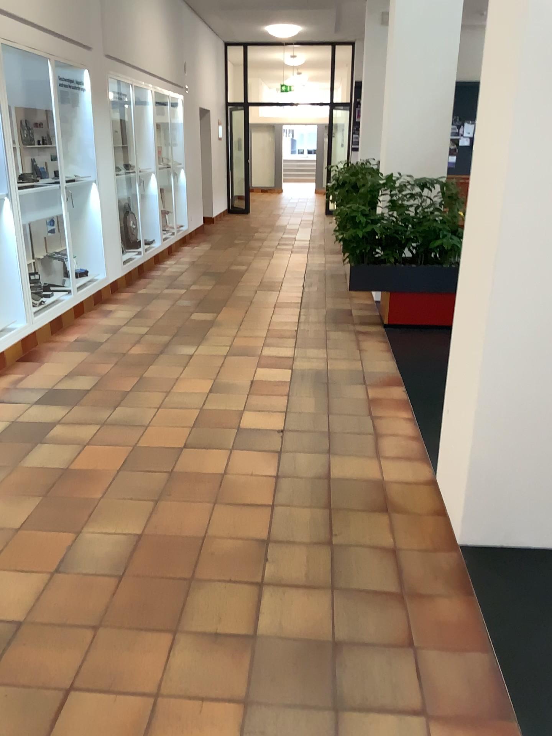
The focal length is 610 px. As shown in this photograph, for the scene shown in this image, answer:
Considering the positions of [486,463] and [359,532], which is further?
[359,532]

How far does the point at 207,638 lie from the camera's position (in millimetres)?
1944

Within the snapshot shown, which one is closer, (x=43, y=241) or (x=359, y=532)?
(x=359, y=532)

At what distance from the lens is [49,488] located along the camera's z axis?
9.15ft

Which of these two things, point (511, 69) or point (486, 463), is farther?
point (486, 463)

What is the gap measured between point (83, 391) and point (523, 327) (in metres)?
2.82

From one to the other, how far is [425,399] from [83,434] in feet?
6.90

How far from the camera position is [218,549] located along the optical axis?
2.39 metres

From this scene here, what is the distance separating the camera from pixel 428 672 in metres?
1.84

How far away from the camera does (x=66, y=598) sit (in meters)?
2.11

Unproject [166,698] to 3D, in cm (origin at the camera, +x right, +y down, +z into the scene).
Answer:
(-31, 96, 173)

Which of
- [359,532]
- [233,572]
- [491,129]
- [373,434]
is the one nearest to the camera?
[491,129]

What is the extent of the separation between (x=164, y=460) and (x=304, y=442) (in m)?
0.75

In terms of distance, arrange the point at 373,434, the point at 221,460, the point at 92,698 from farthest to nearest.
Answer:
the point at 373,434, the point at 221,460, the point at 92,698

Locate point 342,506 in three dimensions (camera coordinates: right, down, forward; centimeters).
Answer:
(30, 64, 269)

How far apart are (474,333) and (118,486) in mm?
1706

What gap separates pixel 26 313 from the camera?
4598mm

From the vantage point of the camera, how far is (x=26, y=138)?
14.4 feet

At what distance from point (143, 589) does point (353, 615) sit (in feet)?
2.42

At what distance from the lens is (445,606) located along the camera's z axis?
2.12 m

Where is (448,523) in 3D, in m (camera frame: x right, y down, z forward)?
(0.71, 0.67, 2.50)

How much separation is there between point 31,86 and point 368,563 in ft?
13.3

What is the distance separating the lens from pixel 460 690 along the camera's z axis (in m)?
1.78
